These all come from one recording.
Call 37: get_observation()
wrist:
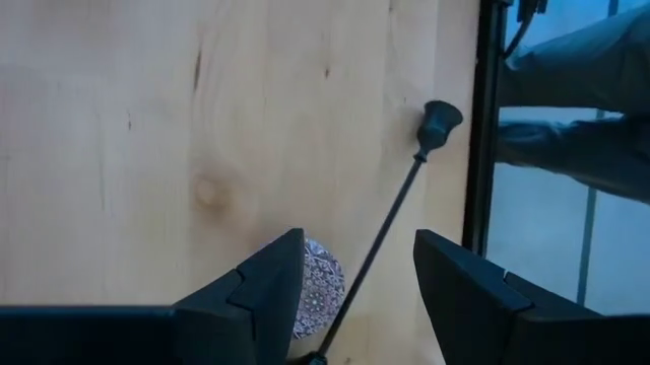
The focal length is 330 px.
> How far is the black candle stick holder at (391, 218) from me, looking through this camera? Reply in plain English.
It's about 25.0 cm away.
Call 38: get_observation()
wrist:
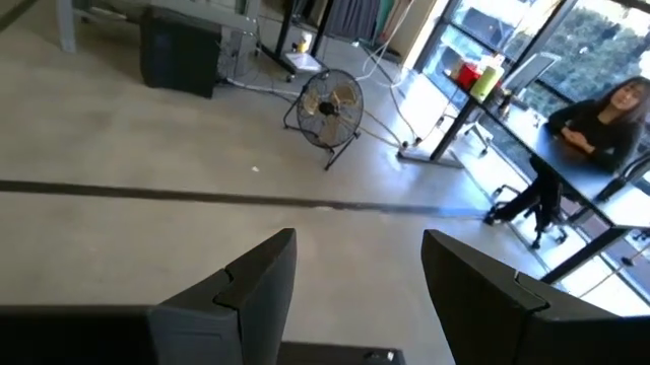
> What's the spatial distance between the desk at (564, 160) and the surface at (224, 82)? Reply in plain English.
242.9 cm or so.
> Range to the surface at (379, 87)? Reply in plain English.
About 390.4 cm.
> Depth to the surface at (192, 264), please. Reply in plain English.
Estimated at 142.3 cm.
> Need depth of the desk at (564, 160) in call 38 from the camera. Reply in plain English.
188.7 cm.
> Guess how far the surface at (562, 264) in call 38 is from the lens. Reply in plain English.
About 194.9 cm from the camera.
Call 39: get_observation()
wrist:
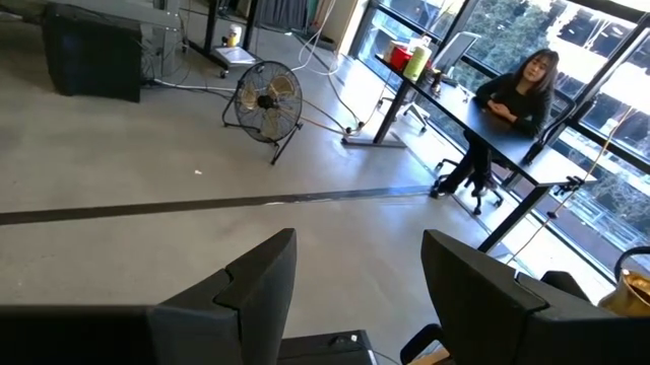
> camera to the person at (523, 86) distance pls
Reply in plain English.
Estimated at 234.4 cm.
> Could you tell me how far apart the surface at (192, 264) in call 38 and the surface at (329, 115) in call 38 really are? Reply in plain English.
Looks like 135.1 cm.
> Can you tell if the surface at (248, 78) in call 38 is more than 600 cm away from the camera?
No.
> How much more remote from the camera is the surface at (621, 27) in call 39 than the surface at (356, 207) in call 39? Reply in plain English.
Roughly 41.1 cm.
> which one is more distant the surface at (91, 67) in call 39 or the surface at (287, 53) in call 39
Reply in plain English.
The more distant is the surface at (287, 53) in call 39.
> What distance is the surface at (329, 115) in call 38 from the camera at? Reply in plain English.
229.8 cm or so.
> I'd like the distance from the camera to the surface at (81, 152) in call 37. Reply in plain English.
Looks like 18.7 cm.
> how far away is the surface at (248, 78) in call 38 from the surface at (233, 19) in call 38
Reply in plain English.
Around 52.5 cm, point to point.
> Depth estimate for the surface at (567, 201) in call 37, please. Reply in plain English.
Roughly 162.1 cm.
